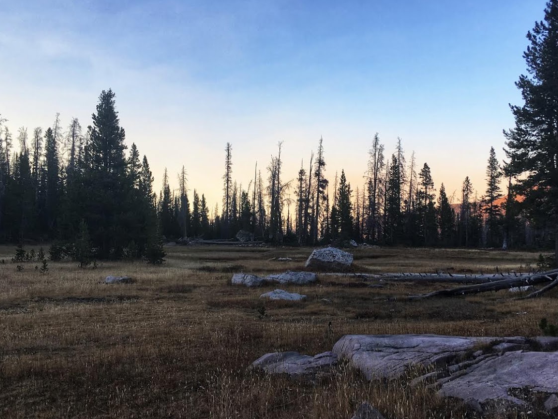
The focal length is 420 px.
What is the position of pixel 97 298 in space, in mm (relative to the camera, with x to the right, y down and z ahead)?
(-7319, 3616, 17785)

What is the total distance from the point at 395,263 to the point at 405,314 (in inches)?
981

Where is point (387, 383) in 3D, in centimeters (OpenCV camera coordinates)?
(162, 258, 616)

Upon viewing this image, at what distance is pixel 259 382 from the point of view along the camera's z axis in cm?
689

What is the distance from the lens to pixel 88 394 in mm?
7008

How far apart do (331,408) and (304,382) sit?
1.51 m

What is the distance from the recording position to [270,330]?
11327 mm

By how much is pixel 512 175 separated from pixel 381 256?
21.9m

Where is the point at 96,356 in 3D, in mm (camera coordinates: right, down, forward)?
(-3723, 3017, 8975)

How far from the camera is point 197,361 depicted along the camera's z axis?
861cm

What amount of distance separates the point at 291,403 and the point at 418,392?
182 cm

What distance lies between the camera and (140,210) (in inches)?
1566

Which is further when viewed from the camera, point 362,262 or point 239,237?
point 239,237

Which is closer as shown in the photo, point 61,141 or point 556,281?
point 556,281

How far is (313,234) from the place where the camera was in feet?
237

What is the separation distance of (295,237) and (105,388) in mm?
64405

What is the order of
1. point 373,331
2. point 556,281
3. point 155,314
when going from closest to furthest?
1. point 373,331
2. point 155,314
3. point 556,281

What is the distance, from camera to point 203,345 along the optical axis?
9.83 meters

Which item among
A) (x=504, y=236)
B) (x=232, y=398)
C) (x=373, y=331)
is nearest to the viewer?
(x=232, y=398)

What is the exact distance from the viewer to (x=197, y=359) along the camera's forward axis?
8.72 m

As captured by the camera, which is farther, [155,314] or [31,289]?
[31,289]

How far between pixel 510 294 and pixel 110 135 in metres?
34.8

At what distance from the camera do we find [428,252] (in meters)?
51.8
